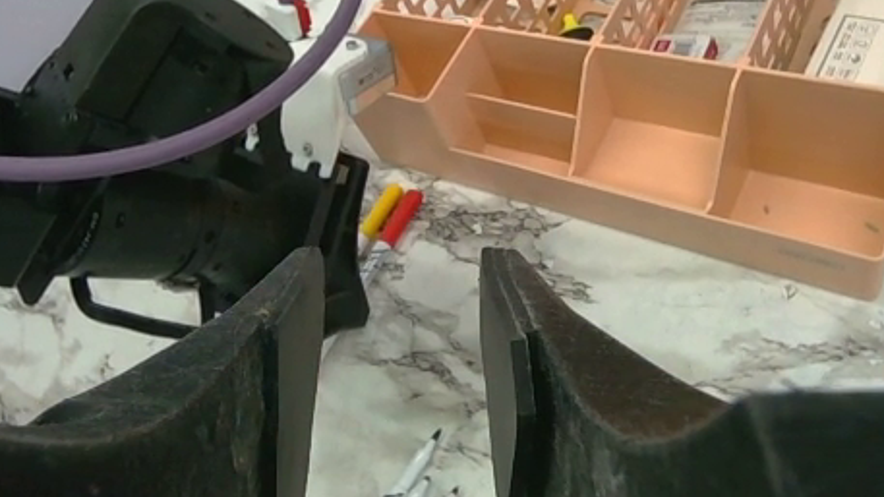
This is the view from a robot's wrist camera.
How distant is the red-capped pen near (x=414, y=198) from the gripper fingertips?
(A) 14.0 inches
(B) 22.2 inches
A
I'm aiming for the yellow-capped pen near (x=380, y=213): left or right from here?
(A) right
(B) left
B
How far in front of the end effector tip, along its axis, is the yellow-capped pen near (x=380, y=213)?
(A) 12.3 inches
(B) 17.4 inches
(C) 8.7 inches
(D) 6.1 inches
C
